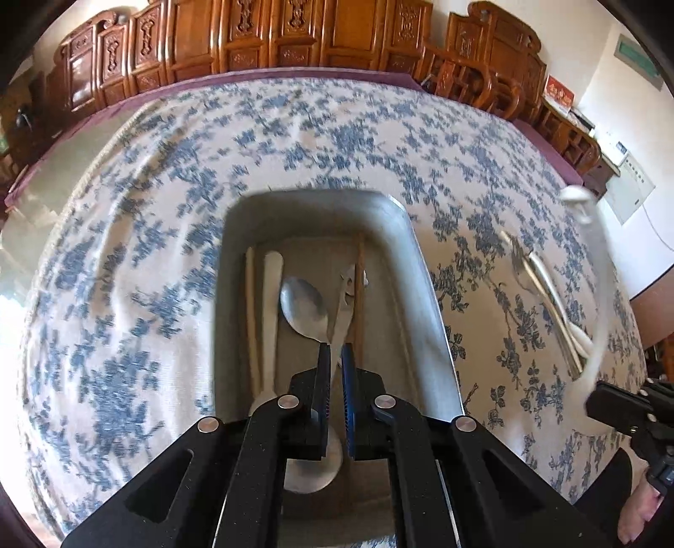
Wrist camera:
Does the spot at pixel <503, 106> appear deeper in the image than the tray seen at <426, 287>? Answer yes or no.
yes
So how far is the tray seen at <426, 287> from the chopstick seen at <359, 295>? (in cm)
roughly 5.9 centimeters
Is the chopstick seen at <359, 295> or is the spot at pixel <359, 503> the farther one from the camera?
the chopstick seen at <359, 295>
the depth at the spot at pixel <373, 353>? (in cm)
roughly 17.6 centimeters
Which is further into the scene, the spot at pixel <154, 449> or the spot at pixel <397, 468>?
the spot at pixel <154, 449>
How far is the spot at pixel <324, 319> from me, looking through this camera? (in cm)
roughly 17.4 centimeters
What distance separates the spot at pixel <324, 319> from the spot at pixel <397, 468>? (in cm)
roughly 12.4 centimeters
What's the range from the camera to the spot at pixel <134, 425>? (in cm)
roughly 12.3 centimeters
